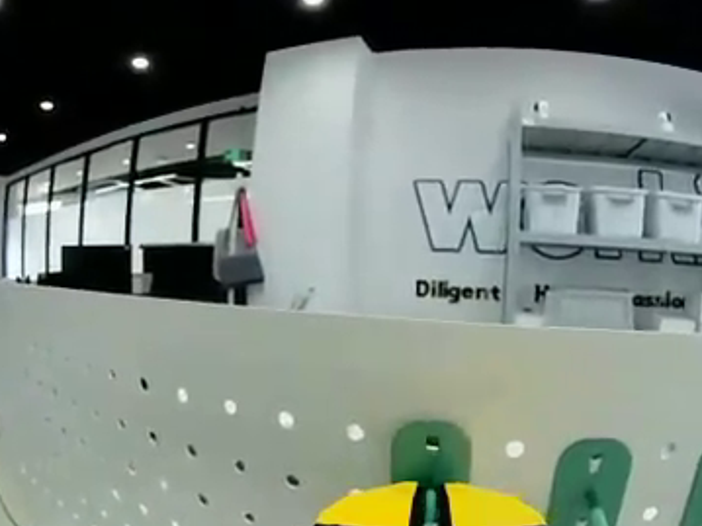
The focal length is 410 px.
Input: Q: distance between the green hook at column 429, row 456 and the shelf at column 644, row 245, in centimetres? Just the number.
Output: 198.6
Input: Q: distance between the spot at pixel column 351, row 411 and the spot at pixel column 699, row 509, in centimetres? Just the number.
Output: 12.9
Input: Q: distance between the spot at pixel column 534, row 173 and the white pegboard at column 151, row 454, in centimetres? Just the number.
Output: 253.1
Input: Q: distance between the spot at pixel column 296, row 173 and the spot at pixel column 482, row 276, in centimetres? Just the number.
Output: 132.2
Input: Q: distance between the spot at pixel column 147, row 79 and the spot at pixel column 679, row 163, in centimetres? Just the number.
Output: 463.9
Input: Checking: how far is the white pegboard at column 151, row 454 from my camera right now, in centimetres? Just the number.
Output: 16.7
